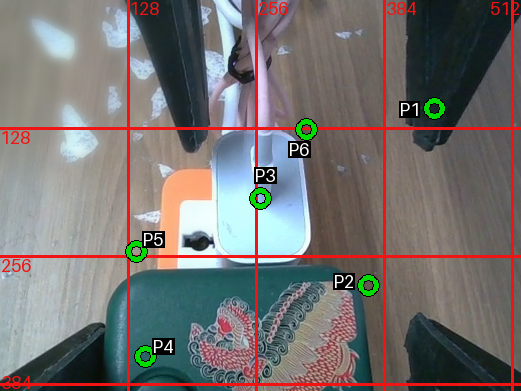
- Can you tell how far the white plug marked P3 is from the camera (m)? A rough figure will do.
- roughly 0.11 m
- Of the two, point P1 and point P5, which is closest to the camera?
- point P1
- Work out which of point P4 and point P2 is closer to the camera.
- point P4
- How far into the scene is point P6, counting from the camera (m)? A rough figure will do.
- roughly 0.21 m
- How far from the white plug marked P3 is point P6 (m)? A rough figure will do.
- roughly 0.11 m
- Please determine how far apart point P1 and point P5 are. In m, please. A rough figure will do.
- roughly 0.14 m
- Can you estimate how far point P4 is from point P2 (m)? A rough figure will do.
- roughly 0.13 m
